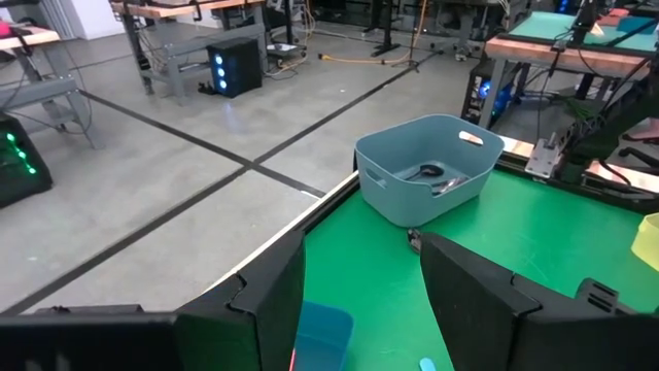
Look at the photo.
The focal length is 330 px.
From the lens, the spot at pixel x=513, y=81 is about 2.6 m away.
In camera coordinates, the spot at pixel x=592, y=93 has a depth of 2.8 m.
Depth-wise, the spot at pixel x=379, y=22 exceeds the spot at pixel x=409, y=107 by 2.0 m.
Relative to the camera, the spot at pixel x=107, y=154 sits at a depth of 2.5 m.
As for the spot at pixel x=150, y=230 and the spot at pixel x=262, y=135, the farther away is the spot at pixel x=262, y=135.
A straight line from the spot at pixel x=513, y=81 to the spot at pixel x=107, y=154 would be 3.1 m long.
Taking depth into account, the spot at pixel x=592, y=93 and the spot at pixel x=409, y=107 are 1.5 m apart.
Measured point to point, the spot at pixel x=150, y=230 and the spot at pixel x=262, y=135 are 1.1 m apart.
